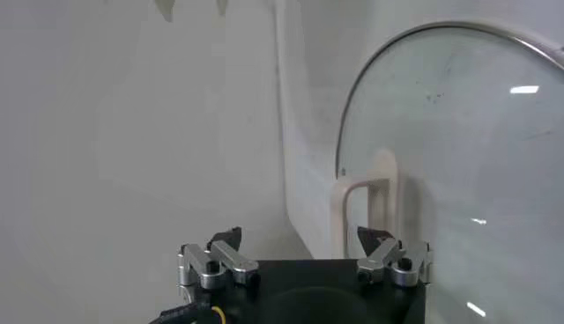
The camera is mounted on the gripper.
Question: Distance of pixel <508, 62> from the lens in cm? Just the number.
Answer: 15.7

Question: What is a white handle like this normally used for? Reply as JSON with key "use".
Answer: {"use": "gripping to lift or pull something"}

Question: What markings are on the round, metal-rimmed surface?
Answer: A few small dark specks

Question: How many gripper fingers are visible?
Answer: Two

